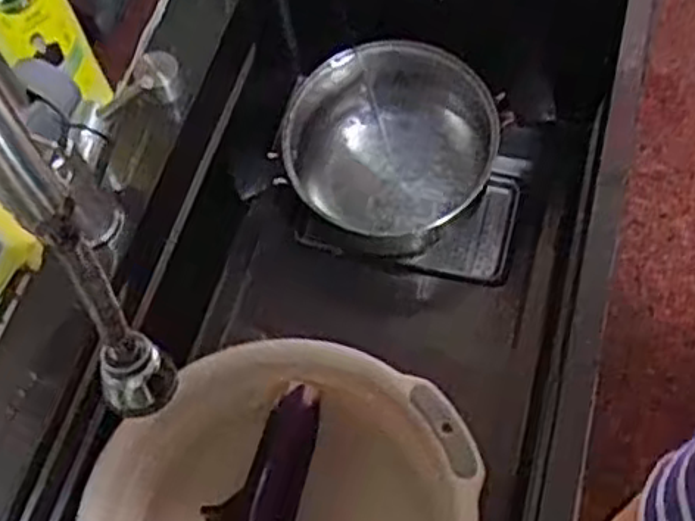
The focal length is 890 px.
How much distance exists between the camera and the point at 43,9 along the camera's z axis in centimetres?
66.2

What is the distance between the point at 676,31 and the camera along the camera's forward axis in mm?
730

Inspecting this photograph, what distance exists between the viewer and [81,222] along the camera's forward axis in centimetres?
68.8

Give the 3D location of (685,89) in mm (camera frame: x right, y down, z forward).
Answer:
(272, -138, 710)

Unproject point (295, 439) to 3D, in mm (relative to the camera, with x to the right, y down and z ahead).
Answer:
(-43, 149, 744)

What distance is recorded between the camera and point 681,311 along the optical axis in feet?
2.11

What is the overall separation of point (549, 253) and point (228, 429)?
0.38 m

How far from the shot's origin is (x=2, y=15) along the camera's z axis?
2.103ft

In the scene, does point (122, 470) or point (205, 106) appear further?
point (205, 106)

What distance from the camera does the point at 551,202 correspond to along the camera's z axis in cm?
92.4

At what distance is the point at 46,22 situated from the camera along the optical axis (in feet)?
2.20

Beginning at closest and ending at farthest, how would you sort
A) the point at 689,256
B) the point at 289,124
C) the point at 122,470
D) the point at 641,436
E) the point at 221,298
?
the point at 641,436 < the point at 689,256 < the point at 122,470 < the point at 289,124 < the point at 221,298

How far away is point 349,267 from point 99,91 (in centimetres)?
31.7

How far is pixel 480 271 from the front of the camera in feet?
3.09

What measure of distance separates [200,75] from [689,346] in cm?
52.3

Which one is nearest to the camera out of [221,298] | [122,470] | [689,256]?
[689,256]

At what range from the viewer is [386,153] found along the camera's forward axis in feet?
3.04

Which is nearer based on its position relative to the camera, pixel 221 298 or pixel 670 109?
pixel 670 109

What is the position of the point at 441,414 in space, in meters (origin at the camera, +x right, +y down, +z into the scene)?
(0.075, 0.123, 0.713)

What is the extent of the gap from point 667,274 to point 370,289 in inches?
14.72

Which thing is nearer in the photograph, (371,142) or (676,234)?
(676,234)

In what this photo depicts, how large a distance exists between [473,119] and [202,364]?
384 millimetres

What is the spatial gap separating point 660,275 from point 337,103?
0.41 metres
